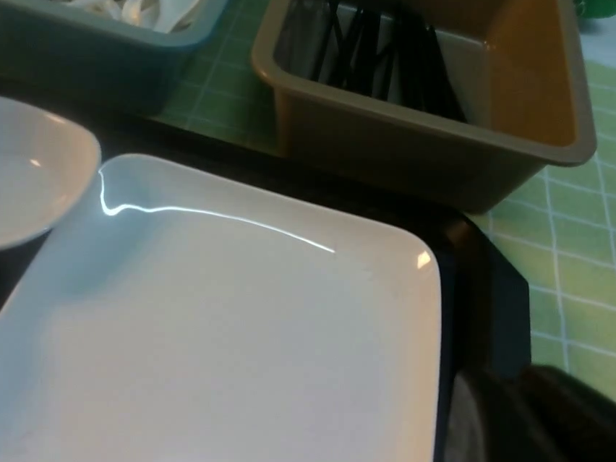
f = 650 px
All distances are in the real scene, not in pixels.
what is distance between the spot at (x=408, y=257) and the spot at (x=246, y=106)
19.8 cm

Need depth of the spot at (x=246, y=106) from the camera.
53.7 cm

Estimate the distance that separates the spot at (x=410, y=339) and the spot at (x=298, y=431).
9.5 cm

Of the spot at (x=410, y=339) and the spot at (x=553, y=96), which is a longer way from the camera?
The spot at (x=553, y=96)

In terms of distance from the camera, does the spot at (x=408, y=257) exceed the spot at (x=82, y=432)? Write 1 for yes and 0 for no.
1

